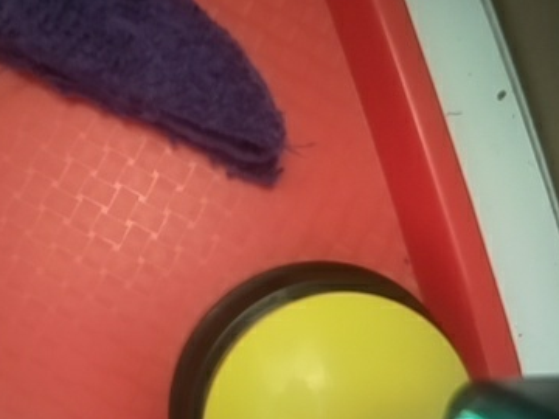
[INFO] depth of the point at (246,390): 12 cm
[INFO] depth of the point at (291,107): 16 cm
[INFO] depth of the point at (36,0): 14 cm
